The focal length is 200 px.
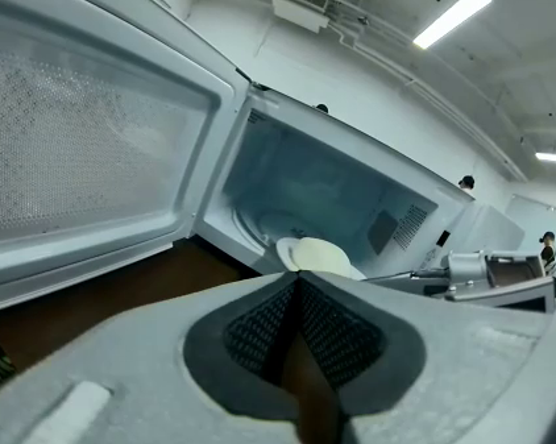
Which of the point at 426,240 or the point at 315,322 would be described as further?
the point at 426,240

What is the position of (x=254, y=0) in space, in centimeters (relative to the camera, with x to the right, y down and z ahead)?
(-58.1, -396.0, 225.8)

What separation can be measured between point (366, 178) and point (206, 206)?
15.10 inches

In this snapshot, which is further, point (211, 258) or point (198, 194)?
point (211, 258)

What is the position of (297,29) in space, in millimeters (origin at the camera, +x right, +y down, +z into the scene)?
(244, -3275, 2412)

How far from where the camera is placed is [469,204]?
19.7cm

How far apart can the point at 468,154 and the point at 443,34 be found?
265.3cm

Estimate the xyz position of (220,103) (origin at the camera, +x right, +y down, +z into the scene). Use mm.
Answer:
(-66, -126, 190)

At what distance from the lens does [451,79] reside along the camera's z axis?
2054 millimetres

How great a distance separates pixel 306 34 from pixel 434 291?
397.0 centimetres

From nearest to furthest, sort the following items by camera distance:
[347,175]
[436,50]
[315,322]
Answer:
[315,322], [347,175], [436,50]

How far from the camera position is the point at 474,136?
8.135 ft

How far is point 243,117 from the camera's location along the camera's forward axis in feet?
0.78

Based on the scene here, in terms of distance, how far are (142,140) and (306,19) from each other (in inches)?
146.67

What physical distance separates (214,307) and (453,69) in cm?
409.8

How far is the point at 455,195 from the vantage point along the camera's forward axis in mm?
201

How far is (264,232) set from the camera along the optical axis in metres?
0.35

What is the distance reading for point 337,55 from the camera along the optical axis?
2.49 meters

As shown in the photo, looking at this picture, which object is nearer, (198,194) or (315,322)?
(315,322)

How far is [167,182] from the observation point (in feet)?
0.70

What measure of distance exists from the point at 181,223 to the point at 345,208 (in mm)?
394

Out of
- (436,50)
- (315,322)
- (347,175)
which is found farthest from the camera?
(436,50)

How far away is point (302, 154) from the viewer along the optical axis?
0.49 metres
